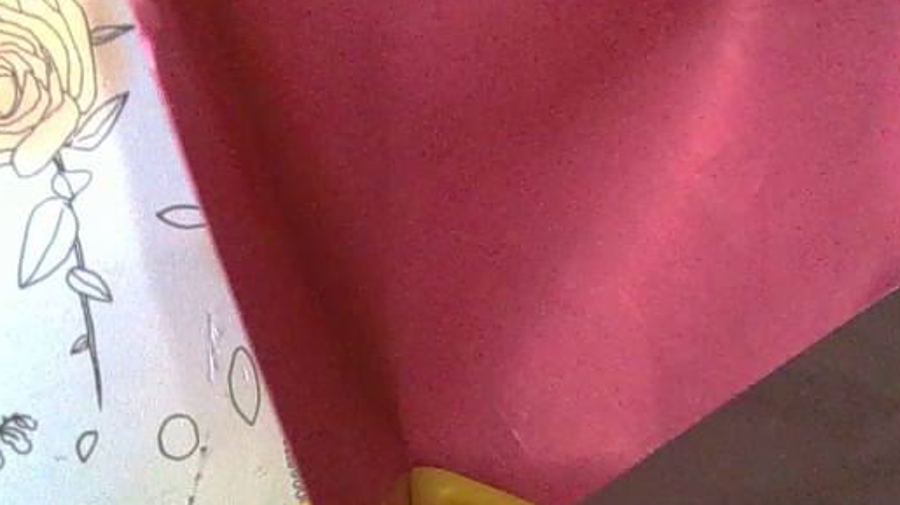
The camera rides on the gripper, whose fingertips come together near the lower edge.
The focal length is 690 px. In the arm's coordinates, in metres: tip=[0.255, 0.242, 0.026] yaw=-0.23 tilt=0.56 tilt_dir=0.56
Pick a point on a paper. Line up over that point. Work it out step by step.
Paper: at (55, 418)
Going straight down, the gripper lands at: (379, 477)
Offset right in the picture ≈ -0.044 m
Offset up in the picture ≈ 0.013 m
Picture right, in the arm's axes = (cos(yaw), sin(yaw)) = (cos(-0.23), sin(-0.23)) = (0.974, -0.228)
Picture up, in the arm's axes = (-sin(yaw), cos(yaw)) = (0.228, 0.974)
Move = offset right · picture right + offset up · picture up = -0.044 · (0.974, -0.228) + 0.013 · (0.228, 0.974) = (-0.040, 0.023) m
Goal = tip + move = (0.255, 0.242) + (-0.040, 0.023) = (0.215, 0.265) m
Length of the move = √((-0.040)² + 0.023²) = 0.046 m
Lined up before moving (within 0.02 m)? 0.046 ≥ 0.02, so no
